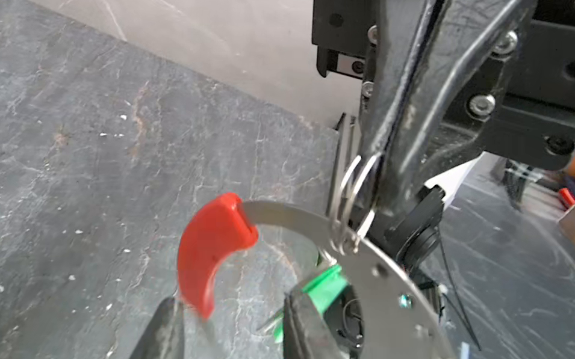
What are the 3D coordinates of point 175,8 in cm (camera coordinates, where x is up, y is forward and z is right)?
(30.5, 71.1, -21.4)

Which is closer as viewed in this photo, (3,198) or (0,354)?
(0,354)

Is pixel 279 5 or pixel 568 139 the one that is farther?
pixel 279 5

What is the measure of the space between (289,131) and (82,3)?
0.50 m

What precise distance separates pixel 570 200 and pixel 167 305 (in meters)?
0.85

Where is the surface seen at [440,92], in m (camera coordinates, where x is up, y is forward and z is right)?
(0.020, 0.100, 0.036)

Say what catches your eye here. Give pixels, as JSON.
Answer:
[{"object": "keyring", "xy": [282, 214]}, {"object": "green key", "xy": [323, 286]}]

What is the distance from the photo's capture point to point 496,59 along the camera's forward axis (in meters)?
0.12

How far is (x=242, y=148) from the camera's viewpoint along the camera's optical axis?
24.22 inches

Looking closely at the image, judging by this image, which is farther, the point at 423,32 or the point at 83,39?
the point at 83,39

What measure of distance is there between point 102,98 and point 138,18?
0.787 ft

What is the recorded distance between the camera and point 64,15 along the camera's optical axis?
699mm

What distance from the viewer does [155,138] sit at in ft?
1.87

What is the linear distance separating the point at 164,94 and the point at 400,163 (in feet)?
1.98

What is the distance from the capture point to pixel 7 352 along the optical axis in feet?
1.14

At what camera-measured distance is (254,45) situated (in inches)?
28.61

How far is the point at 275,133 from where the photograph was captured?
66.9 centimetres

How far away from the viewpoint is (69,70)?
23.72 inches
